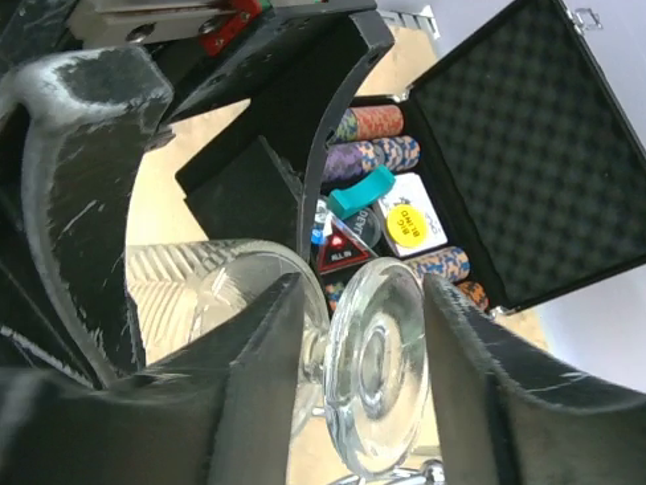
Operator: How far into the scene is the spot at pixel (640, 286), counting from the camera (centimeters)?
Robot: Approx. 56.7 centimeters
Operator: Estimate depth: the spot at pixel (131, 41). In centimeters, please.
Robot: Approx. 10.5 centimeters
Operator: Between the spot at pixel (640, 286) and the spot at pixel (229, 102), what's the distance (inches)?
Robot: Approx. 22.5 inches
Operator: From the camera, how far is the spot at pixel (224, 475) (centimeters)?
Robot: Approx. 6.9 centimeters
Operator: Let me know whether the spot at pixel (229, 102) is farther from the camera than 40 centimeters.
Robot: Nope
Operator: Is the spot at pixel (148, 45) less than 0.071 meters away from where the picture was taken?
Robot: Nope
